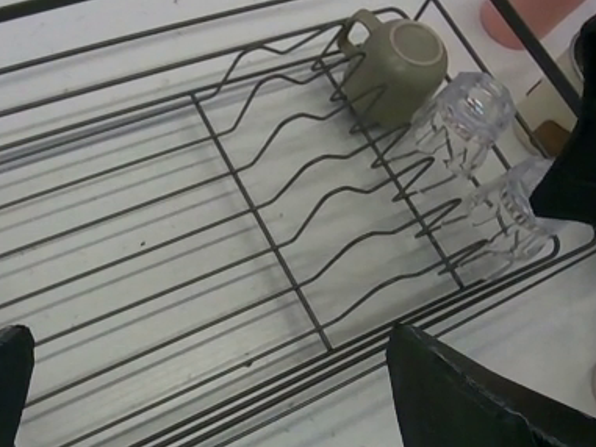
[request] Is the point at (x=119, y=424) set back farther from the camera than the point at (x=247, y=278)? Yes or no?
[reply] no
[request] What's the camera's distance to the point at (x=227, y=261) in inches? Tell me briefly.
[reply] 16 inches or so.
[request] Estimate the camera's range to the point at (x=304, y=389). I need it in inches. Tell me briefly.
[reply] The camera is 15 inches from the point at (x=304, y=389).
[request] What depth does the camera see the point at (x=476, y=339) at in inches? Tell me briefly.
[reply] Looks like 17 inches.
[request] What's the camera depth reading for the point at (x=265, y=283) in inches? Tell me briefly.
[reply] It's roughly 16 inches from the lens.
[request] What distance is the point at (x=249, y=354) from the camera at in inches? Tell me briefly.
[reply] Maybe 15 inches.
